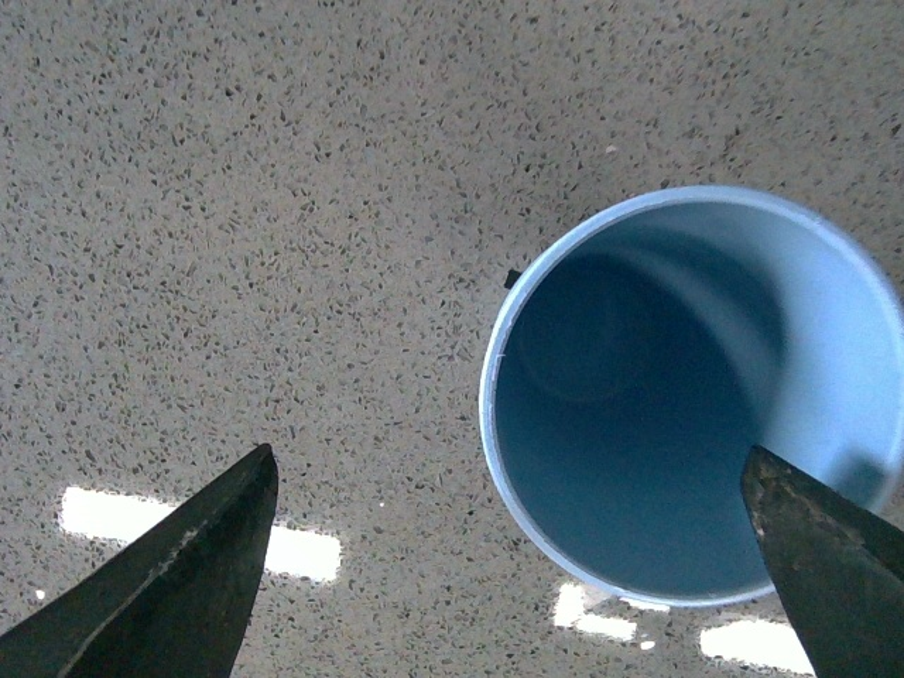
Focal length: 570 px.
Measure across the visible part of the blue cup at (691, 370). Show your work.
Real span ≈ 7.6 cm
Edge pixels: (691, 187), (691, 605)
Span in the image = 605 − 187 = 418 px
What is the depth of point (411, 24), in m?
0.197
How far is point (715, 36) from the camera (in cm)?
19.4
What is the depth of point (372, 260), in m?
0.206
